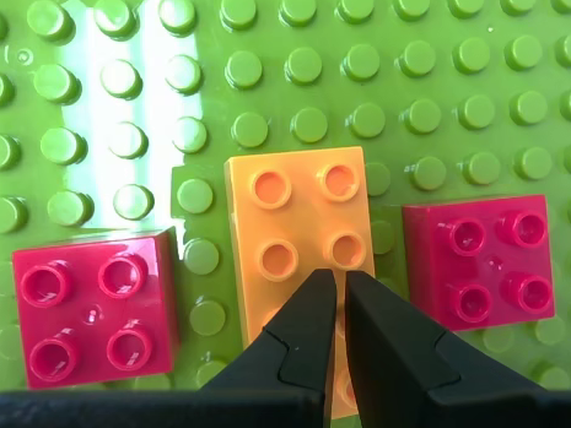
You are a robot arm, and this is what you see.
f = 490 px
the plate seen at (x=452, y=32) depth (from camera) = 13.5 centimetres.
the surface at (x=461, y=16) camera depth = 13.4 centimetres.
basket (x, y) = No basket in view.
depth reading for the surface at (x=321, y=296) = 8.9 centimetres.
pixel of the yellow brick = (x=299, y=242)
